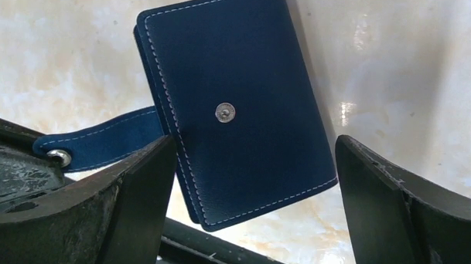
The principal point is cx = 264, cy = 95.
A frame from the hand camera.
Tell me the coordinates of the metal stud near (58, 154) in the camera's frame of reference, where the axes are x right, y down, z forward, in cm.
(-8.5, 2.4, 13.6)

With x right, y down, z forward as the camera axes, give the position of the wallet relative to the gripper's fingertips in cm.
(-0.9, -1.4, 0.5)

